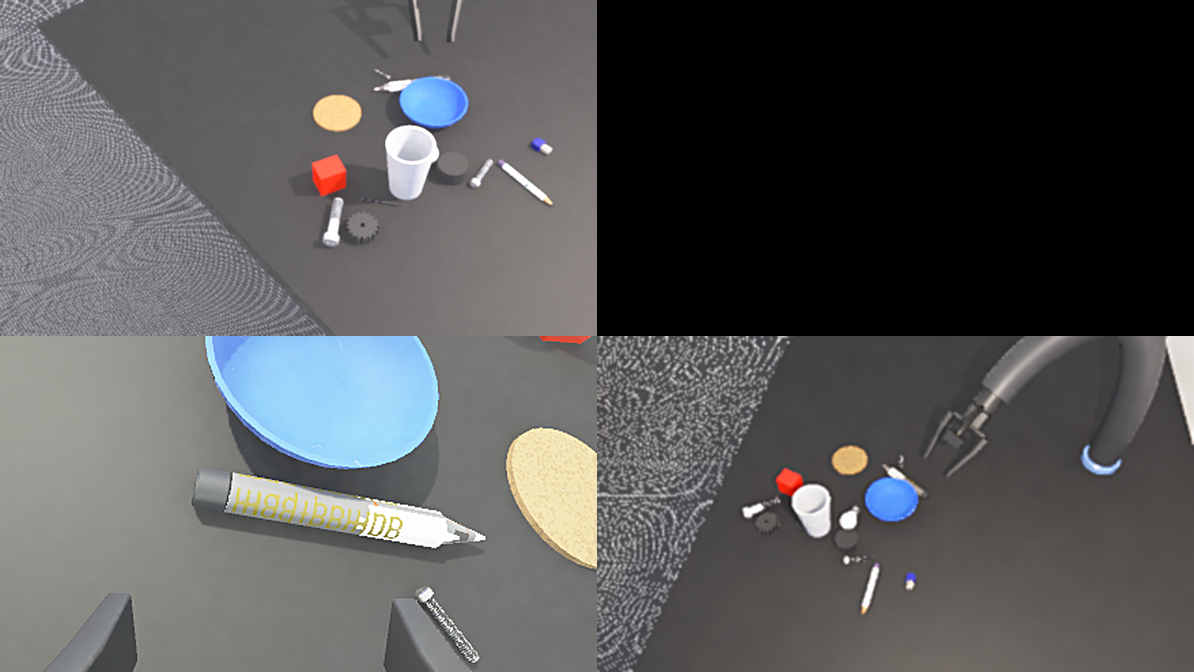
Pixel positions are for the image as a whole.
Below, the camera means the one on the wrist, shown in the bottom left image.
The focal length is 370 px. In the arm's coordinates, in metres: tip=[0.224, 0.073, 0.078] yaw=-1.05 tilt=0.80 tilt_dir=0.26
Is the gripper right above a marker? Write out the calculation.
Marker: at (324, 508)
Spot straight below the gripper: (221, 634)
Error right in the image ~ 0.039 m
Error up in the image ~ 0.049 m
Image right, in the arm's axes = (cos(yaw), sin(yaw)) = (cos(-1.05), sin(-1.05)) = (0.498, -0.867)
Image up, in the arm's axes = (-sin(yaw), cos(yaw)) = (0.867, 0.498)
Move = error right * image right + error up * image up = 0.039 * (0.498, -0.867) + 0.049 * (0.867, 0.498) = (0.062, -0.009) m
Target = tip + move = (0.224, 0.073) + (0.062, -0.009) = (0.286, 0.064) m
Distance to move = sqrt(0.062**2 + (-0.009)**2) = 0.063 m
Lined up (within 0.02 m)? 0.063 >= 0.02, so no
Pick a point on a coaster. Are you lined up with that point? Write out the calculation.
Coaster: at (562, 494)
Spot straight below the gripper: (221, 634)
Error right in the image ~ 0.195 m
Error up in the image ~ 0.078 m
Image right, in the arm's axes = (cos(yaw), sin(yaw)) = (cos(-1.05), sin(-1.05)) = (0.498, -0.867)
Image up, in the arm's axes = (-sin(yaw), cos(yaw)) = (0.867, 0.498)
Move = error right * image right + error up * image up = 0.195 * (0.498, -0.867) + 0.078 * (0.867, 0.498) = (0.165, -0.130) m
Target = tip + move = (0.224, 0.073) + (0.165, -0.130) = (0.389, -0.057) m
Distance to move = sqrt(0.165**2 + (-0.130)**2) = 0.210 m
Lined up (within 0.02 m)? 0.210 >= 0.02, so no
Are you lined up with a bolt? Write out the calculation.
Bolt: at (445, 622)
Spot straight below the gripper: (221, 634)
Error right in the image ~ 0.098 m
Error up in the image ~ 0.007 m
Image right, in the arm's axes = (cos(yaw), sin(yaw)) = (cos(-1.05), sin(-1.05)) = (0.498, -0.867)
Image up, in the arm's axes = (-sin(yaw), cos(yaw)) = (0.867, 0.498)
Move = error right * image right + error up * image up = 0.098 * (0.498, -0.867) + 0.007 * (0.867, 0.498) = (0.055, -0.081) m
Target = tip + move = (0.224, 0.073) + (0.055, -0.081) = (0.279, -0.008) m
Distance to move = sqrt(0.055**2 + (-0.081)**2) = 0.098 m
Lined up (within 0.02 m)? 0.098 >= 0.02, so no
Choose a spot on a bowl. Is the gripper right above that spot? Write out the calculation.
Bowl: at (321, 368)
Spot straight below the gripper: (221, 634)
Error right in the image ~ 0.048 m
Error up in the image ~ 0.138 m
Image right, in the arm's axes = (cos(yaw), sin(yaw)) = (cos(-1.05), sin(-1.05)) = (0.498, -0.867)
Image up, in the arm's axes = (-sin(yaw), cos(yaw)) = (0.867, 0.498)
Move = error right * image right + error up * image up = 0.048 * (0.498, -0.867) + 0.138 * (0.867, 0.498) = (0.144, 0.027) m
Target = tip + move = (0.224, 0.073) + (0.144, 0.027) = (0.368, 0.100) m
Distance to move = sqrt(0.144**2 + 0.027**2) = 0.147 m
Lined up (within 0.02 m)? 0.147 >= 0.02, so no
